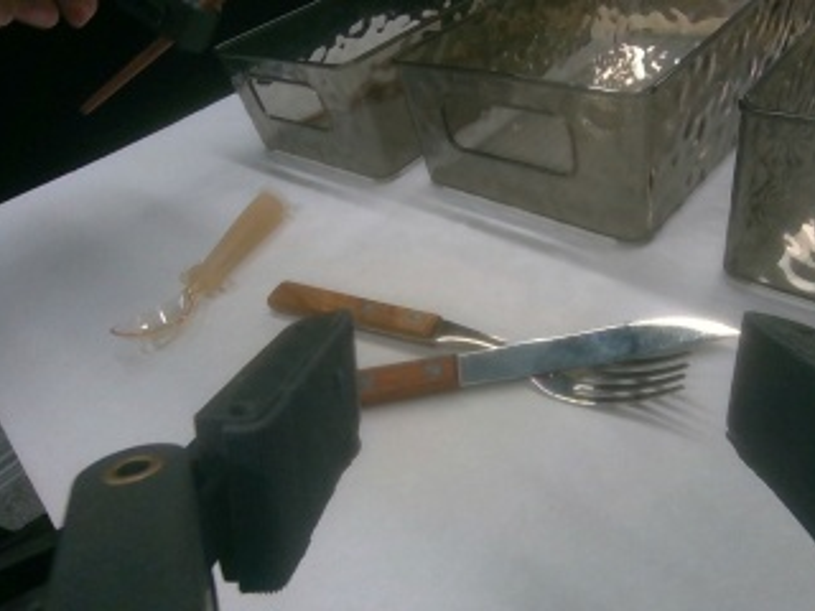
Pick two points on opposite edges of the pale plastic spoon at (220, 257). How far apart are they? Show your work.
Actual span ≈ 11.3 cm
Edges: (132, 338), (281, 203)
Span in pixels = √((281 − 132)² + (338 − 203)²) = 201 px
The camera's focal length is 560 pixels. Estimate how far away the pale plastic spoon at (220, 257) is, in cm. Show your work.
Depth = focal length × actual span / span in pixels = 560 × 11.3 / 201 = 31.5 cm
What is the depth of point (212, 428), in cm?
6.4
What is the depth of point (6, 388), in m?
0.276
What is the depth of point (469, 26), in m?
0.344
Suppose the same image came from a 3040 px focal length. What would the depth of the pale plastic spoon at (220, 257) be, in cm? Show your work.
Depth = focal length × actual span / span in pixels = 3040 × 11.3 / 201 = 170.9 cm
